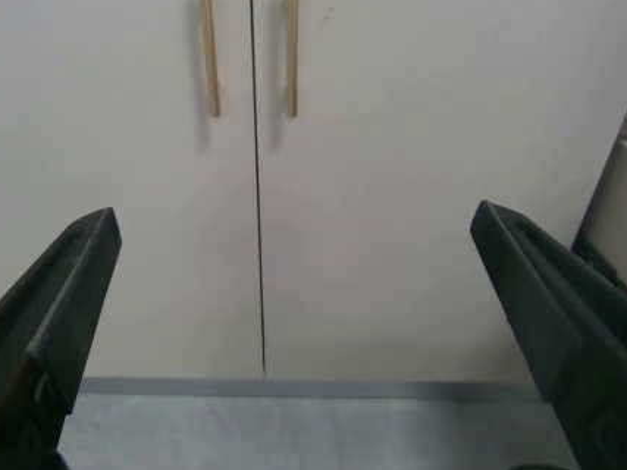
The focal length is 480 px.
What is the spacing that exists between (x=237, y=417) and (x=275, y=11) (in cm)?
65.2

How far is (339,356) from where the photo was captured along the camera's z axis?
2.463 ft

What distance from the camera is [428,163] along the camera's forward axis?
22.52 inches

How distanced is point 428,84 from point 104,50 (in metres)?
0.34

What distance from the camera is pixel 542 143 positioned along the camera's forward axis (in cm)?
56.7

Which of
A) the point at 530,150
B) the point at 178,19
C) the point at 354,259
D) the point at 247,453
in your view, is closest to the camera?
the point at 178,19

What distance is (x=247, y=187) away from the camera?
57.5 centimetres

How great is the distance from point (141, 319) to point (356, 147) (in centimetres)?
39.8

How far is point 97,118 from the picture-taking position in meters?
0.52

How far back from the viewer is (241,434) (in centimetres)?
80.4

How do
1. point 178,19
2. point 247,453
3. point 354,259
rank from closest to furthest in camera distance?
1. point 178,19
2. point 354,259
3. point 247,453

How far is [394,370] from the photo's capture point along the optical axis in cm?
77.1

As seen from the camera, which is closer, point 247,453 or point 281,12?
point 281,12

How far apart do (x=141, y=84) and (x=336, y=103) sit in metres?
0.21

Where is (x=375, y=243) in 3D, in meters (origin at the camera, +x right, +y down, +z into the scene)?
(0.077, 0.010, 0.632)

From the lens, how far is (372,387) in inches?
33.31

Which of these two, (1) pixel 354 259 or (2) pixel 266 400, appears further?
(2) pixel 266 400

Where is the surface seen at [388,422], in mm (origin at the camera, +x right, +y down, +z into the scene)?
(127, 323, 840)

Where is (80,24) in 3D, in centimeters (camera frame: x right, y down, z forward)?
(-23.4, -21.2, 46.0)

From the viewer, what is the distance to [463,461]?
2.625 ft

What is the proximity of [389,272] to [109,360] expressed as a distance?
1.502ft

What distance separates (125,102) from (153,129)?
42 millimetres
